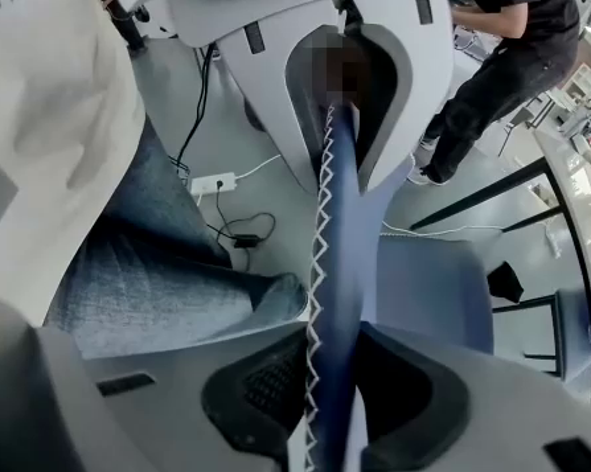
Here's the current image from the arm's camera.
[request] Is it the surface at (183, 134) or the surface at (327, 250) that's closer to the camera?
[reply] the surface at (327, 250)
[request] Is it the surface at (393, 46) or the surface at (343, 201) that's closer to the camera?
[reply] the surface at (393, 46)
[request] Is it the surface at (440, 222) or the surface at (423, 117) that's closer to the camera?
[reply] the surface at (423, 117)
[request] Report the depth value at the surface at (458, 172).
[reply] 1124 mm
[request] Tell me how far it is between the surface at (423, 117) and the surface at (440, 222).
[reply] 1236 mm
